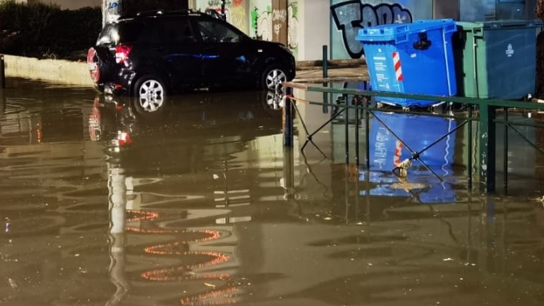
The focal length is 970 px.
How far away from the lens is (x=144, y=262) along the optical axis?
6465mm

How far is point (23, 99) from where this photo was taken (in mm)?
19560

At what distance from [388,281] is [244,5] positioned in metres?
26.2

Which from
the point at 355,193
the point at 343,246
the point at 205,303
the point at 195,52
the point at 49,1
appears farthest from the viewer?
the point at 49,1

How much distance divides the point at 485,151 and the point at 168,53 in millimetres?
10963

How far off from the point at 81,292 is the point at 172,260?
88 centimetres

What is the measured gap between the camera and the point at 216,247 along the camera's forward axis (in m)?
6.84

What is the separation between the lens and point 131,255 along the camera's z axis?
6654 mm

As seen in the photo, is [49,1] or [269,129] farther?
[49,1]

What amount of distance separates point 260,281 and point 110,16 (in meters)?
16.5

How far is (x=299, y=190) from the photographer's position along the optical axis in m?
8.92

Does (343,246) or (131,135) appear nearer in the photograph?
(343,246)

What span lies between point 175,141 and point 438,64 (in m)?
4.61

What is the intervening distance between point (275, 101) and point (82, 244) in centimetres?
1082

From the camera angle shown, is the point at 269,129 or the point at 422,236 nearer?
the point at 422,236

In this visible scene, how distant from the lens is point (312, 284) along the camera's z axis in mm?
5909

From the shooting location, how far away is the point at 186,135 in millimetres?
13087

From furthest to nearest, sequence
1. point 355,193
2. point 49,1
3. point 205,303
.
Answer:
point 49,1 → point 355,193 → point 205,303

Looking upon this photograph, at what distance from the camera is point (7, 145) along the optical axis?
40.5ft

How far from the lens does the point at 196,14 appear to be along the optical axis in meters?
18.9

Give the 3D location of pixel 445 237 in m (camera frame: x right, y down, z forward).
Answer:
(1.25, 0.61, 7.03)

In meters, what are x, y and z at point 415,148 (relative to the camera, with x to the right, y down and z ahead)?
(1.71, -0.06, 11.52)

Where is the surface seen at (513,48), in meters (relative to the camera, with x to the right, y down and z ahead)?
(3.79, -1.64, 15.23)
